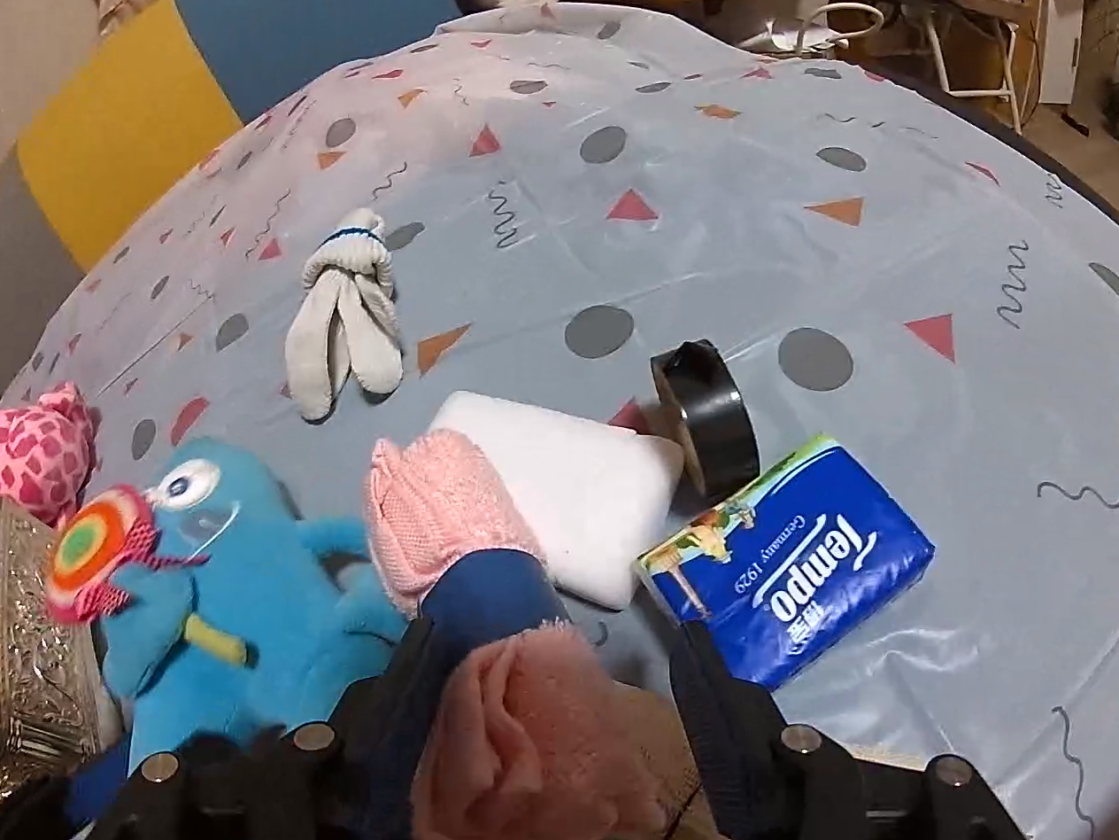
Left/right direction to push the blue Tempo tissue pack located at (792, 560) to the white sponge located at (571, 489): left.
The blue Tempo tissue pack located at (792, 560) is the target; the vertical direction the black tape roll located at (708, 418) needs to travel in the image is down.
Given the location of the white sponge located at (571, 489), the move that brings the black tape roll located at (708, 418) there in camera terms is 3.7 cm to the left, 1.9 cm down and 2.3 cm forward.
